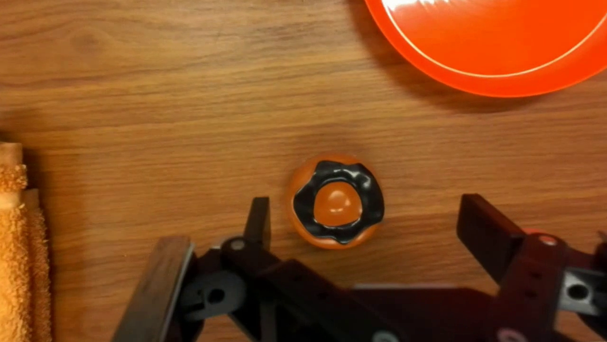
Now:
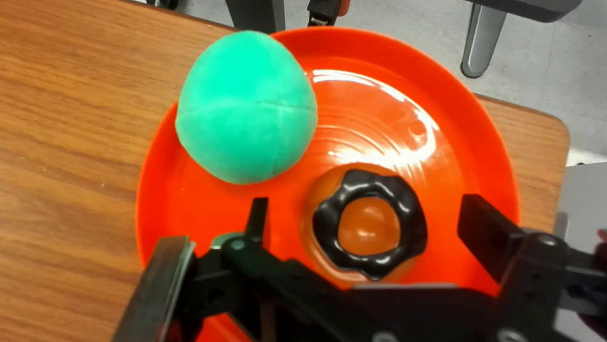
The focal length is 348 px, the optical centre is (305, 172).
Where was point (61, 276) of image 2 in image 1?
[297, 100]
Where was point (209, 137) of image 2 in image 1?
out of view
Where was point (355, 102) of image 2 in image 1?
out of view
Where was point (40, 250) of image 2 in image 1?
[272, 86]
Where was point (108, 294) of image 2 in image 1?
[339, 100]
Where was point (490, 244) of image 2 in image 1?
on the gripper
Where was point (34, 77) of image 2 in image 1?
out of view
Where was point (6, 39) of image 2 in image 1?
out of view
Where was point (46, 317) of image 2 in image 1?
[299, 134]
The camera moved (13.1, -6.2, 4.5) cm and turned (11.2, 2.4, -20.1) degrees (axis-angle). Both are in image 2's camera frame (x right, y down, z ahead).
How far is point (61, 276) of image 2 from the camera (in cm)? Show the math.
Match in image 1: (297, 100)
Lens distortion: small
Without the rotation = (297, 100) rotated by (-11.2, -2.4, 20.1) degrees = (296, 167)
Shift in x = 296 - 61 = 235 px
Pixels from centre = 296 - 305 = -9 px
Depth = (focal length * move right - pixels from centre * move ahead) / shift = (348 * 13.1 - (-9) * 4.5) / 235 = (4558.8 - (-40.5)) / 235 = 4599.3 / 235 = 19.6 cm
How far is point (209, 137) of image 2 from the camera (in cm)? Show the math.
Match in image 1: out of view, so can't triangulate
Depth by eye: about 14.7 cm
